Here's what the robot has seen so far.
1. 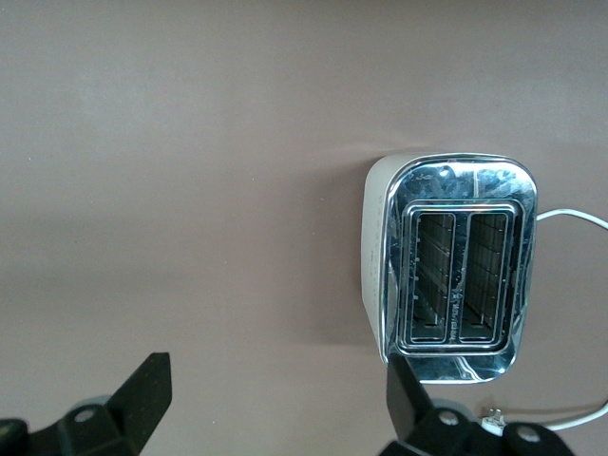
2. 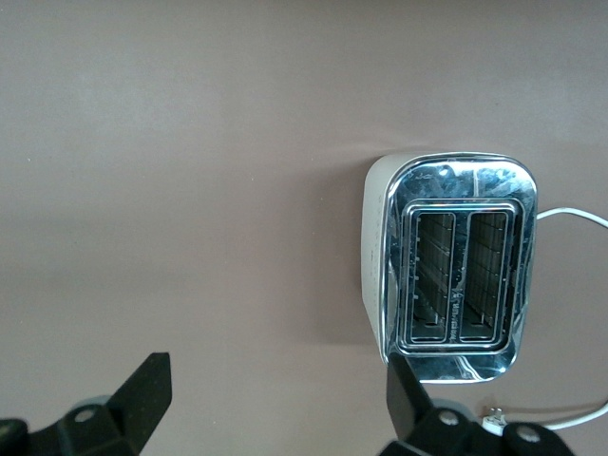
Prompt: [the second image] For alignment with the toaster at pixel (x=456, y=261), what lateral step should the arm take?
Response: Should be 165 mm to the right.

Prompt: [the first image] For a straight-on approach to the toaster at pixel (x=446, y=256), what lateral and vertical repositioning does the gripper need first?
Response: You'd go 158 mm to the right and 6 mm up.

